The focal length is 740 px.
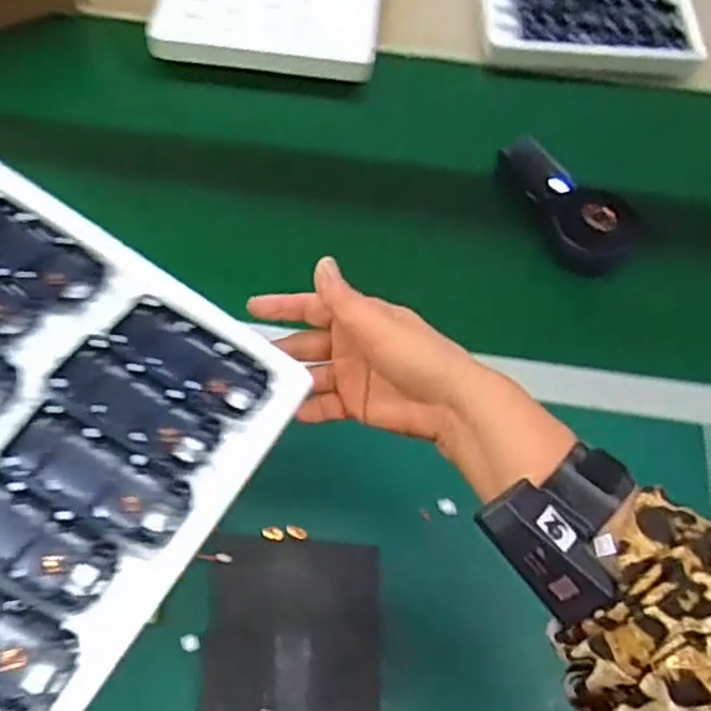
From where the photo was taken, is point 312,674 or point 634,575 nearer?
point 634,575

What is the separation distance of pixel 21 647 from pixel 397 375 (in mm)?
244

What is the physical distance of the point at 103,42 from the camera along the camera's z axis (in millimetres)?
933

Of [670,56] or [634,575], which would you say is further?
[670,56]

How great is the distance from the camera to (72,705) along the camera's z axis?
0.29 m

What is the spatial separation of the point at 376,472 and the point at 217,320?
10.71 inches

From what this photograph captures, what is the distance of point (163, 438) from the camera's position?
1.284 ft

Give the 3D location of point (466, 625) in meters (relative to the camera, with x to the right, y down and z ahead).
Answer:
(0.091, 0.225, 0.614)

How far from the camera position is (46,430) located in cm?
36.0

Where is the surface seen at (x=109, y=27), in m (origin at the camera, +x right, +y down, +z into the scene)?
(-0.305, -0.400, 0.926)

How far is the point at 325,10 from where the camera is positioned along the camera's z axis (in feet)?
2.93

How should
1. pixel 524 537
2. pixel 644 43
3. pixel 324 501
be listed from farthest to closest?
pixel 644 43 → pixel 324 501 → pixel 524 537

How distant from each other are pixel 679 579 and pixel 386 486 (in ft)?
1.03

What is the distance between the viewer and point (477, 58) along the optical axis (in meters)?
0.90

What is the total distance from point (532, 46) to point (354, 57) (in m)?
0.20

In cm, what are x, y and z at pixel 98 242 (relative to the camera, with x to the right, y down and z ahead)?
(-15.4, -6.7, 43.7)

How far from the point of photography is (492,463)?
424 mm

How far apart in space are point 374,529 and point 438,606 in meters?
0.08

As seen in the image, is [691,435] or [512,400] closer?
[512,400]

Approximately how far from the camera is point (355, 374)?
1.542ft

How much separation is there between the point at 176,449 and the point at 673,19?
81.8 centimetres

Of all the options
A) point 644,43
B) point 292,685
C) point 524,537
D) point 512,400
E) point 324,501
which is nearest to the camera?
point 524,537

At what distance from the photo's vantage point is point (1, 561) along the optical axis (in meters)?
0.31
